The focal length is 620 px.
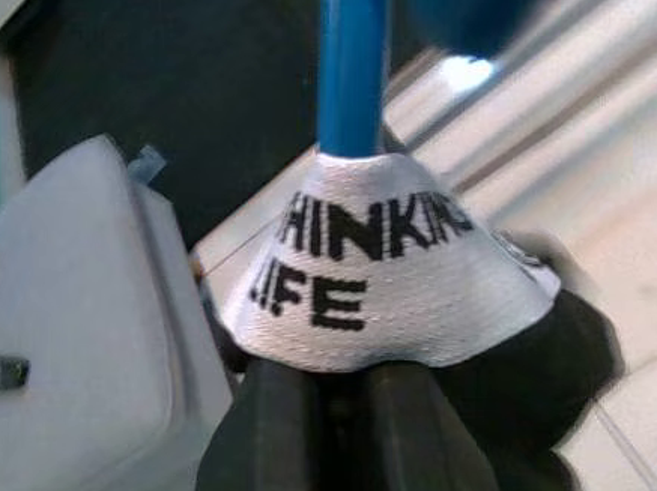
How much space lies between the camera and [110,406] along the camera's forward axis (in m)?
0.66

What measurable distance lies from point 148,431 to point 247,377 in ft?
2.04

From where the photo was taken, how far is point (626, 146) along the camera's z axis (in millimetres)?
816

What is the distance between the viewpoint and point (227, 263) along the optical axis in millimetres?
1078

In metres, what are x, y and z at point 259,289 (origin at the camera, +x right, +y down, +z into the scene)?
(-0.010, 0.006, 0.084)

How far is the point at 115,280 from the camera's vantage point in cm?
74.2

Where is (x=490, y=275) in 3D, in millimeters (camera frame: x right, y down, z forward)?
(22, 4, 86)

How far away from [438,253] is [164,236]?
0.85 m

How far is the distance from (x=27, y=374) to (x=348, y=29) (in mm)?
785

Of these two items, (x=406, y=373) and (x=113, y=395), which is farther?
(x=113, y=395)

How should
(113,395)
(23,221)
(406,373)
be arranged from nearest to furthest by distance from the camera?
1. (406,373)
2. (113,395)
3. (23,221)

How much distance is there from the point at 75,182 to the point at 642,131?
765 mm

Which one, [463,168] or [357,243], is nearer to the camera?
[357,243]

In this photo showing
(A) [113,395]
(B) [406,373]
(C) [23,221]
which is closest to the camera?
(B) [406,373]

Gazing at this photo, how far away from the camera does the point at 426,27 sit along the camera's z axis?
0.10m

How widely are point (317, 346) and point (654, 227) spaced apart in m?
0.79

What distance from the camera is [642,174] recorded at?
0.80m

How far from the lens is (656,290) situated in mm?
743

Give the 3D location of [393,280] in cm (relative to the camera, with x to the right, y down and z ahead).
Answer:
(0.8, 0.5, 8.2)

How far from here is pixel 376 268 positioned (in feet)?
0.27

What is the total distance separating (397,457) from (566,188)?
82.6 centimetres

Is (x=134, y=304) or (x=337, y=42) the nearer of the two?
(x=337, y=42)

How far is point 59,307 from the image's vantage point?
0.76m
